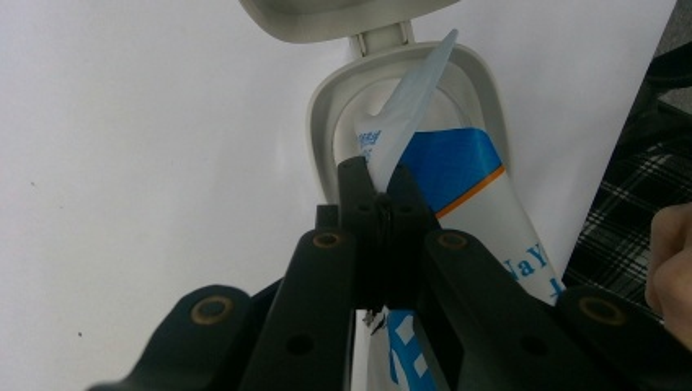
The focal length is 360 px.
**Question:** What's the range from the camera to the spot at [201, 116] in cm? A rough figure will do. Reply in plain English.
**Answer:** Around 23 cm.

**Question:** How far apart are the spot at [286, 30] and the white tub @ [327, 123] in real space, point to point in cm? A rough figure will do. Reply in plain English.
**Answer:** Roughly 3 cm.

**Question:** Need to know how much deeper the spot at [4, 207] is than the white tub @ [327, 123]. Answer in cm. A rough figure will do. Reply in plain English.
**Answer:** My estimate is 11 cm.

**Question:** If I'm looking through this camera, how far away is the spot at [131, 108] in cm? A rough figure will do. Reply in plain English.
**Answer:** 23 cm from the camera.

